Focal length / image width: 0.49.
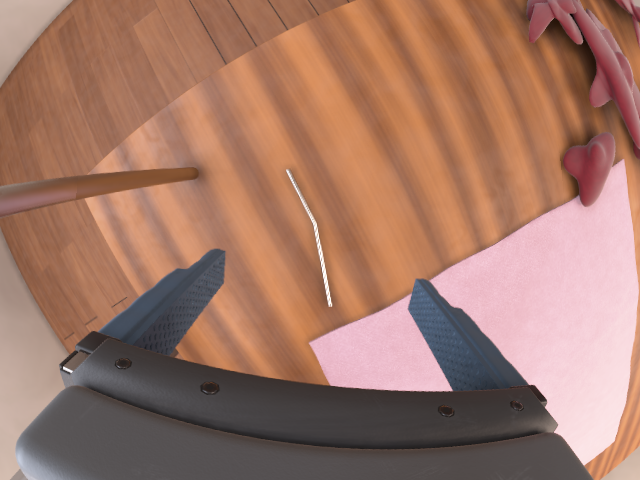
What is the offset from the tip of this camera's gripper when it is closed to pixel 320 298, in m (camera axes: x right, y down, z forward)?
(0.001, 0.049, 0.197)

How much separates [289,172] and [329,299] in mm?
168

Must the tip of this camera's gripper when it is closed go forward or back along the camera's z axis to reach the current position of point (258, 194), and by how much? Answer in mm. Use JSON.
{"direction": "forward", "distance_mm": 165}

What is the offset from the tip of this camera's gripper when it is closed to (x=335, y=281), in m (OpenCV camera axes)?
(0.020, 0.025, 0.192)

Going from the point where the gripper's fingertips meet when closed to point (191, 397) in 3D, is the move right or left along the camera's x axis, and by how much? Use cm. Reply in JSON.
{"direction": "left", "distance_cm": 2.9}

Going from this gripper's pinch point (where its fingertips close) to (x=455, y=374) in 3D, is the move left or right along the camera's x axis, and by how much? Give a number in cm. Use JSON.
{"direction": "right", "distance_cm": 6.3}

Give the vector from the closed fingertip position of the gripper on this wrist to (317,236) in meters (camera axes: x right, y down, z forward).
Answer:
(-0.003, -0.032, 0.172)

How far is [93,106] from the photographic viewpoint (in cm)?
100.8

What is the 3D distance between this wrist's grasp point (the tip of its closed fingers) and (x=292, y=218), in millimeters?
184

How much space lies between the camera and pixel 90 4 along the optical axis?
34.64 inches

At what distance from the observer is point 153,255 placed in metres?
0.390

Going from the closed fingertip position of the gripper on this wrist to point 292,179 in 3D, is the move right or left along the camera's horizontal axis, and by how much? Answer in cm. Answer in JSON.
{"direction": "left", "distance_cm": 3.2}

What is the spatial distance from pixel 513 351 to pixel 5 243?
7.389 feet

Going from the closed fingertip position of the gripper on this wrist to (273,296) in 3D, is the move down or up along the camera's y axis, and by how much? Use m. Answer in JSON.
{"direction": "down", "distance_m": 0.046}

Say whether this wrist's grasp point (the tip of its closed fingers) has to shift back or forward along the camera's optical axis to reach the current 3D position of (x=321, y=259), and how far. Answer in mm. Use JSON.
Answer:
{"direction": "forward", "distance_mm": 178}

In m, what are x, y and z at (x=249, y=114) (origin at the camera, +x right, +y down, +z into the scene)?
(-0.085, -0.151, 0.349)

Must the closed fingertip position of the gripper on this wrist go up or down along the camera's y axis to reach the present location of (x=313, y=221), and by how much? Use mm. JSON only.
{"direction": "up", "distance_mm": 50}

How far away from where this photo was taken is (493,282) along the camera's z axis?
1.305 ft

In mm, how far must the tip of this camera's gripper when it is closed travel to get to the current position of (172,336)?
107

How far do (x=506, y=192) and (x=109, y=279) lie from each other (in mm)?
1484
